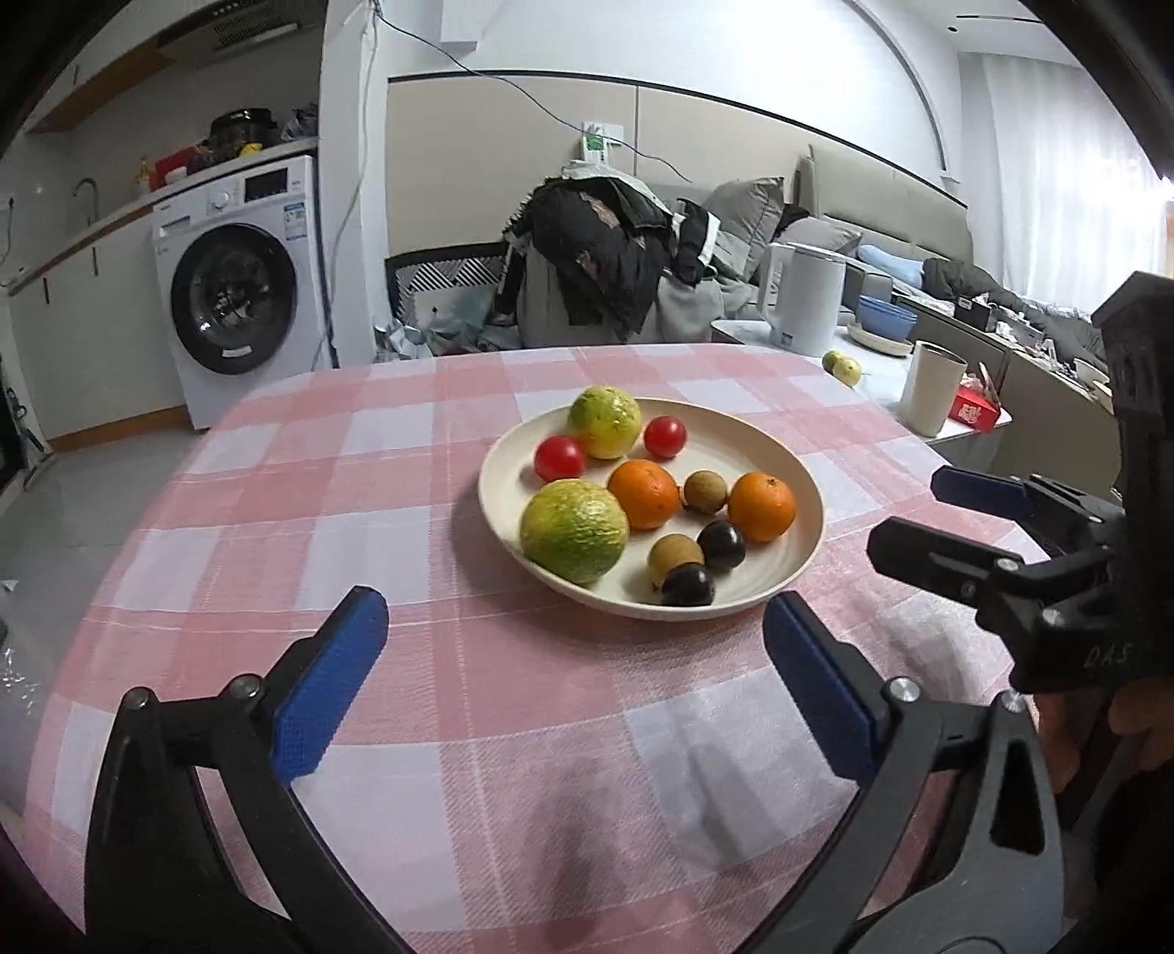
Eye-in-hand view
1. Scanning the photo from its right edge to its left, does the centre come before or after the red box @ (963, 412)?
after
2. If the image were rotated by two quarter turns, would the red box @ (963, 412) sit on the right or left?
left
